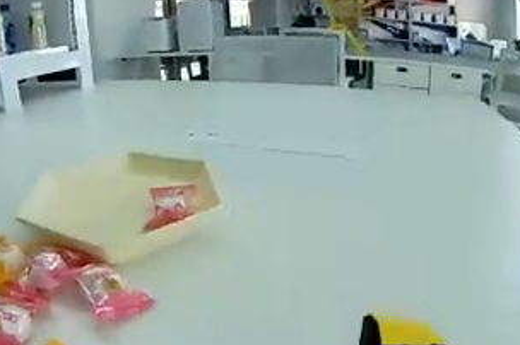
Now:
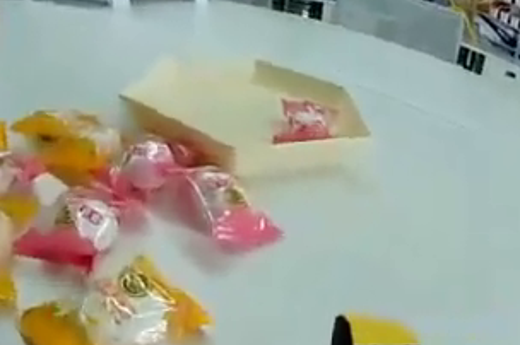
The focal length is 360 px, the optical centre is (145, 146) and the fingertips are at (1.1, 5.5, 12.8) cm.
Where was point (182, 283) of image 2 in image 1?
out of view
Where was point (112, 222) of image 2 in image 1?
[27, 319]
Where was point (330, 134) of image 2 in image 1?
[189, 211]
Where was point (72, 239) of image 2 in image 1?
[2, 337]
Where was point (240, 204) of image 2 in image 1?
[116, 288]
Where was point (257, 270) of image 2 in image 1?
[139, 333]
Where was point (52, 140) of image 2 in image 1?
out of view
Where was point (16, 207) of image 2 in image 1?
out of view
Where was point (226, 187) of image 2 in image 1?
[103, 277]
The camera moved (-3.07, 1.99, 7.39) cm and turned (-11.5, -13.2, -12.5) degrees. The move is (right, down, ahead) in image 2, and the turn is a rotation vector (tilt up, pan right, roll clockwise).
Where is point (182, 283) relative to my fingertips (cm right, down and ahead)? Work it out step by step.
Same point in image 1: out of view, so can't triangulate
Depth ~ 16.1 cm
Right of the camera ~ 1.7 cm
Down from the camera ~ 6.5 cm
From the fingertips = (right, down, depth) - fingertips = (1.7, 6.5, 16.1) - (1.1, 5.5, 12.8) = (0.6, 1.0, 3.3) cm
Between the fingers? no
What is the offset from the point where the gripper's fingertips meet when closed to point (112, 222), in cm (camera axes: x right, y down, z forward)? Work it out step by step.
Same point in image 1: (27, 319)
Lens distortion: too large to triangulate
Depth ~ 17.6 cm
Right of the camera = (x - centre x) * depth / focal length = (112 - 145) * 17.6 / 360 = -1.6 cm
Down from the camera = (y - centre y) * depth / focal length = (222 - 146) * 17.6 / 360 = 3.7 cm
From the fingertips = (right, down, depth) - fingertips = (-1.6, 3.7, 17.6) - (1.1, 5.5, 12.8) = (-2.7, -1.8, 4.8) cm
Between the fingers? no
